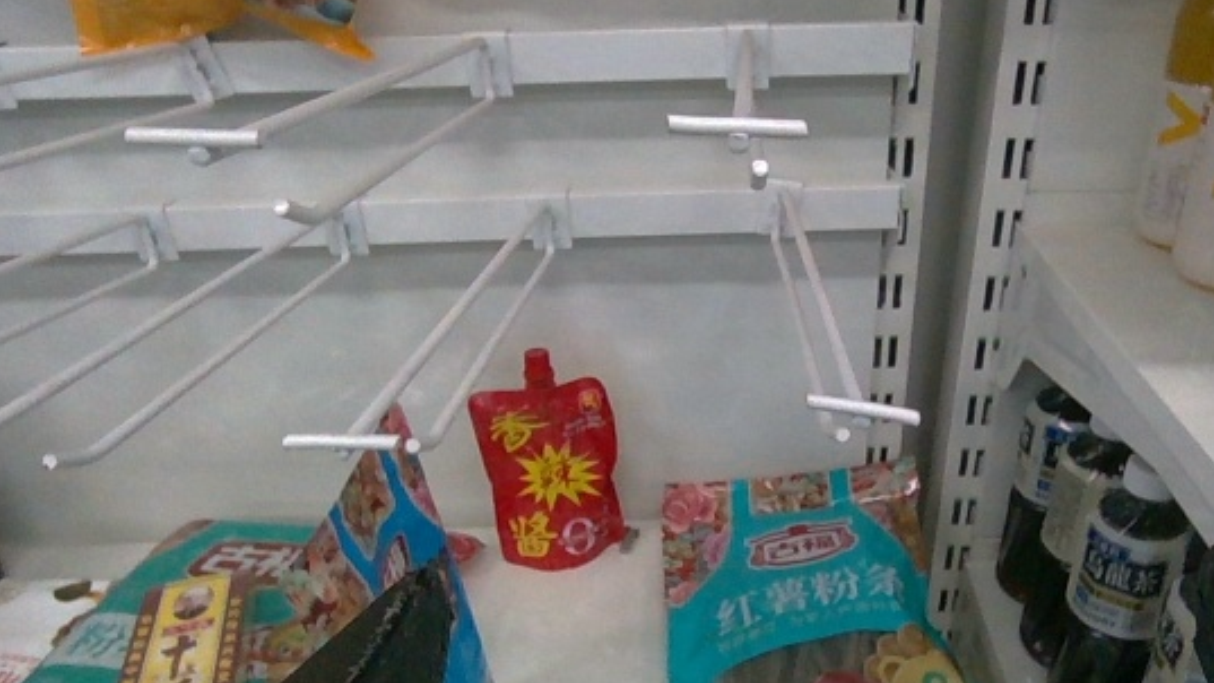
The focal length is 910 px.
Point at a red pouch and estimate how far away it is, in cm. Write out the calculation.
Location: (545, 435)
Opposite edges: (488, 472), (616, 443)
Size in pixels = sqrt((616 - 488)^2 + (472 - 443)^2) = 131 px
True size: about 9.1 cm
Depth = focal length * true size / size in pixels = 910 * 9.1 / 131 = 63.2 cm
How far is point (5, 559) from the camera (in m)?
0.70
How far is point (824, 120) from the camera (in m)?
0.58
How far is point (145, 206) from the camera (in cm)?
57.1
